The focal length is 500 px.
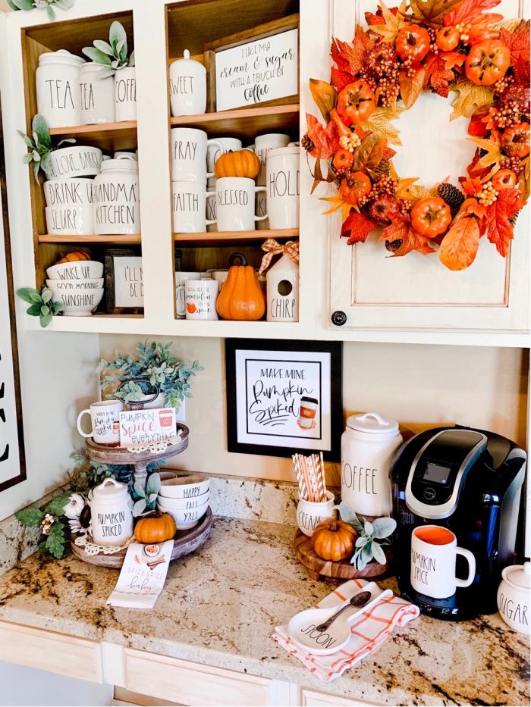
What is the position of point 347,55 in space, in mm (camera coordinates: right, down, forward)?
(163, -595, 1002)

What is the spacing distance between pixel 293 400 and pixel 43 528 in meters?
0.76

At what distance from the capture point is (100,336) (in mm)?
1647

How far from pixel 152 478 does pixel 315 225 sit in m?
0.80

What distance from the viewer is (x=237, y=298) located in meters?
1.21

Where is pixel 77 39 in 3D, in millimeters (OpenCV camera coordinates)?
(-492, -822, 1313)

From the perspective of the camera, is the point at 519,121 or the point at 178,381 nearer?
the point at 519,121

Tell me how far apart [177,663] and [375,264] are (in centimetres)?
93

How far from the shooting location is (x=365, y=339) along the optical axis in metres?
1.12

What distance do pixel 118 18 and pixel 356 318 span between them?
0.92m

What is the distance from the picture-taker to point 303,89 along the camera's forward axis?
108 centimetres

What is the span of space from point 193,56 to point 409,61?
0.67 meters

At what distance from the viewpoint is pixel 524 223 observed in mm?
965

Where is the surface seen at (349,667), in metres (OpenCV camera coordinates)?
(0.16, 0.59, 0.94)

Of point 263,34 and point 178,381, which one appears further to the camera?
point 178,381

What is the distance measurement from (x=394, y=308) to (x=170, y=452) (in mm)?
696

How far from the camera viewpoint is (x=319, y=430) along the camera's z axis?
1.45 meters

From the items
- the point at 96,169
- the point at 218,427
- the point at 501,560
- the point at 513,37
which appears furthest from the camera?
the point at 218,427

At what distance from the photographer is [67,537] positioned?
55.6 inches

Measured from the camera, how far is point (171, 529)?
130cm

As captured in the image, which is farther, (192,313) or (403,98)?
(192,313)

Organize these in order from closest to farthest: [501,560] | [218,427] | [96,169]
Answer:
1. [501,560]
2. [96,169]
3. [218,427]

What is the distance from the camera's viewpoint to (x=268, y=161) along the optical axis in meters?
1.17
